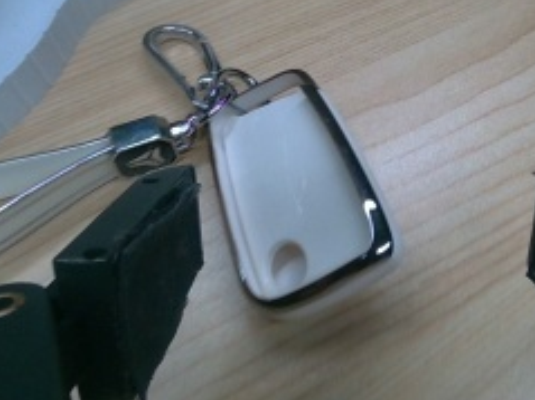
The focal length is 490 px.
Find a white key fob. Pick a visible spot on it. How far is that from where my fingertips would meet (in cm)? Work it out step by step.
Where the fingertips would meet: pixel (361, 202), depth ~ 11.4 cm
White key fob: pixel (314, 237), depth ~ 11.9 cm
Forward = object depth - fingertip depth = 11.9 - 11.4 = 0.5 cm
Right of the fingertips ~ -1.1 cm
Down from the fingertips ~ 0.9 cm
Distance = sqrt(forward**2 + right**2 + down**2) = sqrt(0.5**2 + (-1.1)**2 + 0.9**2) = 1.5 cm
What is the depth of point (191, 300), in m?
0.128
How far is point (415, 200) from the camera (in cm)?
14.7
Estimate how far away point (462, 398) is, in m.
0.119
